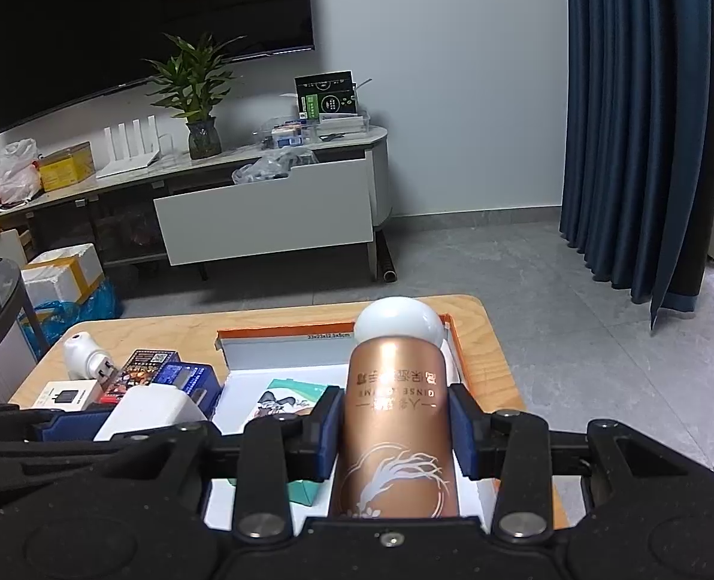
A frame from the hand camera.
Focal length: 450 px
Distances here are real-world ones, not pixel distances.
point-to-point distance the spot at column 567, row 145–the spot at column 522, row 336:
3 feet
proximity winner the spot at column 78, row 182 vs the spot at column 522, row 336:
the spot at column 522, row 336
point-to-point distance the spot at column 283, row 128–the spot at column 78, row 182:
3 feet
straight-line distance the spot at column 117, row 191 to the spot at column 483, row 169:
4 feet
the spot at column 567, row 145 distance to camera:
5 feet
